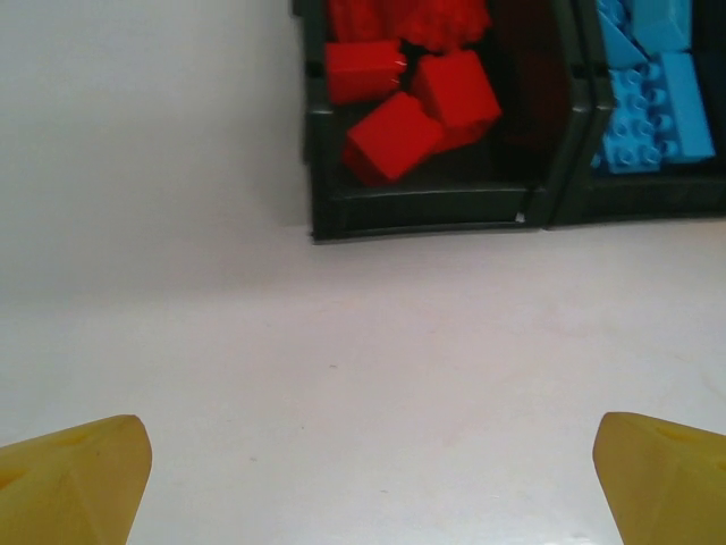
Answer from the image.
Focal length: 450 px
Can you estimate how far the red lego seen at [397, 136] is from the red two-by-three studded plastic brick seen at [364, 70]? 0.039 metres
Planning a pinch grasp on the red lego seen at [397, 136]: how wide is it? 0.045 metres
